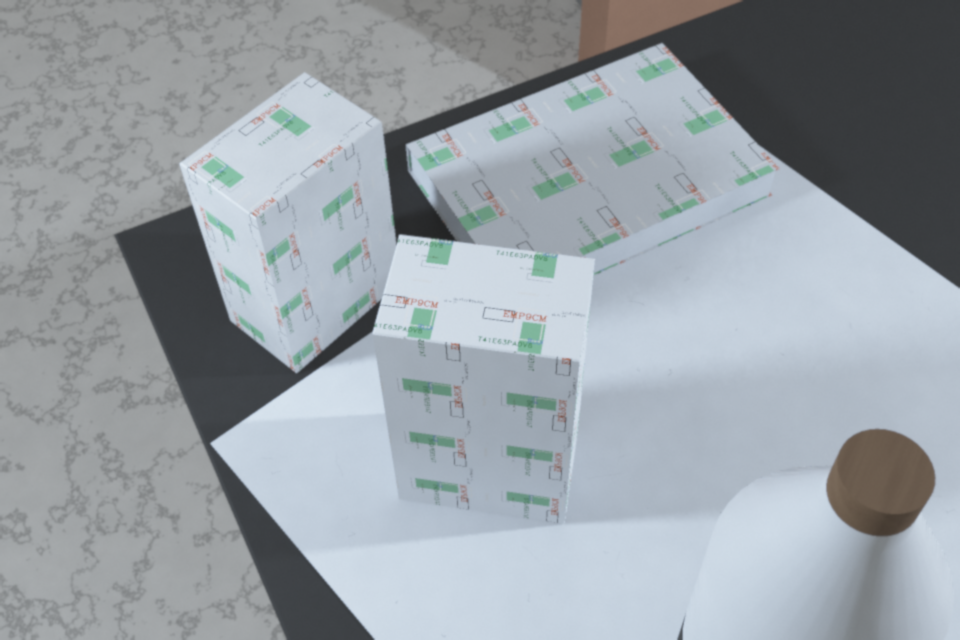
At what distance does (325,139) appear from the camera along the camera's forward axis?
2.207 ft

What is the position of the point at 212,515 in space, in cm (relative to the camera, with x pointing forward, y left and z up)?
(174.9, 39.7, -29.0)

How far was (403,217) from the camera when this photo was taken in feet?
2.756

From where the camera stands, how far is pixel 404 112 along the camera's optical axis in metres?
2.231

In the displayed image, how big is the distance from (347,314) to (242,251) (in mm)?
107

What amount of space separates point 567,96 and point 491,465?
1.080 ft

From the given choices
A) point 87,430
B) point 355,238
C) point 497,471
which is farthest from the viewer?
point 87,430

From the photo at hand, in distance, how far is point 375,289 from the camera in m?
0.784

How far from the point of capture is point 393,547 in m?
0.691

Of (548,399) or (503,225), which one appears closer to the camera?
(548,399)

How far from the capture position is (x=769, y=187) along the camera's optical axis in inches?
32.95

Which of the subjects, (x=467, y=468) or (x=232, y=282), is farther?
(x=232, y=282)

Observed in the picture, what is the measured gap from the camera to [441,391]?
0.599m

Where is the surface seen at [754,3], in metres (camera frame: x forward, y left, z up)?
(0.968, -0.226, 0.260)

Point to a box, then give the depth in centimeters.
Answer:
(296, 217), 66.8 centimeters

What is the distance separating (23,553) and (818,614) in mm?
1556

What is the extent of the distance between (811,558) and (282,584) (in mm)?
374

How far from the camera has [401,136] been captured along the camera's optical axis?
0.887 meters
